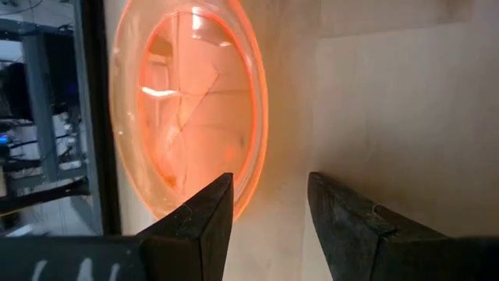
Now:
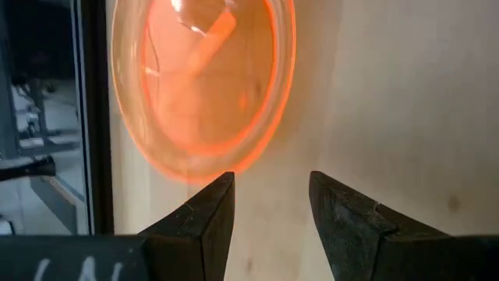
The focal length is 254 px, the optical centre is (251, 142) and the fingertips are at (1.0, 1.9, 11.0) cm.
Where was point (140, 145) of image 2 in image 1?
[140, 192]
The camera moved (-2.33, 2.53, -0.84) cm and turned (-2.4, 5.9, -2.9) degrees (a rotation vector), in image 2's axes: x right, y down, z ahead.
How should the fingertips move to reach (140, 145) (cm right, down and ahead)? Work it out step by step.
In image 1: (140, 192)
Lens distortion: small
Corrected for the turn = (140, 192) rotated by (2.4, -5.9, 2.9) degrees = (106, 177)
Disparity in x = 106 - 140 = -34 px
Pixels from centre = 106 - 251 = -145 px
Depth = (focal length * move right - pixels from centre * move ahead) / disparity = (254 * (-2.33) - (-145) * (-0.84)) / (-34) = (-591.82 - 121.8) / (-34) = -713.62 / (-34) = 21.0 cm
Right of the camera = (x - centre x) * depth / focal length = (140 - 251) * 21.0 / 254 = -9.2 cm
Down from the camera = (y - centre y) * depth / focal length = (145 - 142) * 21.0 / 254 = 0.2 cm
From the fingertips = (right, down, depth) - fingertips = (-9.2, 0.2, 21.0) - (1.0, 1.9, 11.0) = (-10.2, -1.7, 10.0) cm
Between the fingers? no
